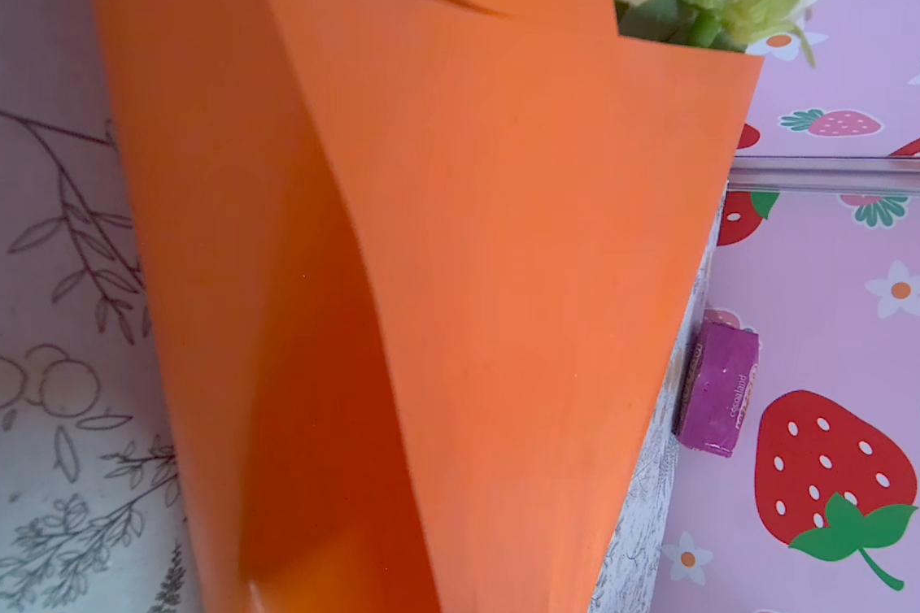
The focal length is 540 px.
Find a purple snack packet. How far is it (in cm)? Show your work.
Location: (716, 389)
Edges: (700, 450), (733, 316)
Span in the image = sqrt((733 - 700)^2 + (450 - 316)^2) = 138 px
Actual span ≈ 14.1 cm
Distance from the camera = focal length * actual span / span in the image = 540 * 14.1 / 138 = 55.2 cm
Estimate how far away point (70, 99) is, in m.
0.09
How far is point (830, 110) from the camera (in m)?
0.54
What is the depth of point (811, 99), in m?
0.53
